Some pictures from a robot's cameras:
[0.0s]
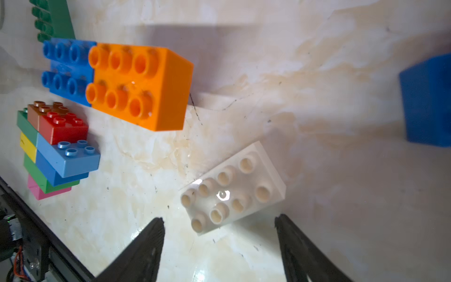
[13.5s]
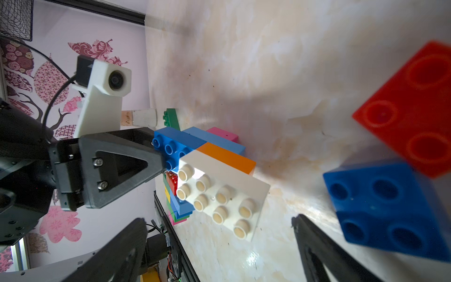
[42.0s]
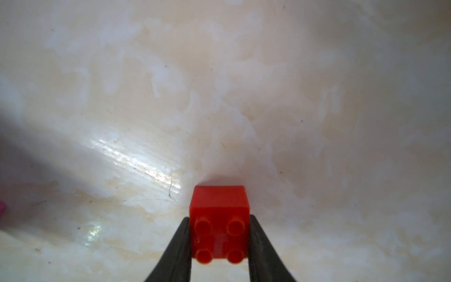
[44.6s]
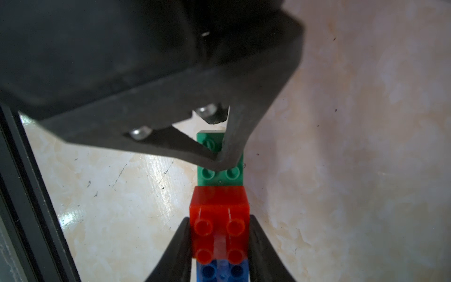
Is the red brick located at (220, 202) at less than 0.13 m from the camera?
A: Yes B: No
A
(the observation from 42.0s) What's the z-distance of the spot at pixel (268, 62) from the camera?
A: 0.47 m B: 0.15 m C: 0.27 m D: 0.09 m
D
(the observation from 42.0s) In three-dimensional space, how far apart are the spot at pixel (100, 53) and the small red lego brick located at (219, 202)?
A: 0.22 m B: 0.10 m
B
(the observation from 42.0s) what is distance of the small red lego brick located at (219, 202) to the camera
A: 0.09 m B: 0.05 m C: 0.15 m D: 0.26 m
A
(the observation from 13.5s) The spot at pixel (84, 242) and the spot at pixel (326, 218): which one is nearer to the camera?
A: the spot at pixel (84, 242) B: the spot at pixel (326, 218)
B
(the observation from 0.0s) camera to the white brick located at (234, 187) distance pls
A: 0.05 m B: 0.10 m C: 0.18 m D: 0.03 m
B
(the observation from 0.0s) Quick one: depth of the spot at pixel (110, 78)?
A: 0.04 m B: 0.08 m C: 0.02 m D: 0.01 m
B
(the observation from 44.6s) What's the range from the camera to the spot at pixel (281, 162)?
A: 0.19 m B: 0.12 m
A
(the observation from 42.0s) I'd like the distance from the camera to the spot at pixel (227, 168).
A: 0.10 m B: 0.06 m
A
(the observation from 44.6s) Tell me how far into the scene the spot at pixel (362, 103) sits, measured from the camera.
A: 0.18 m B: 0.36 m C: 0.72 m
A
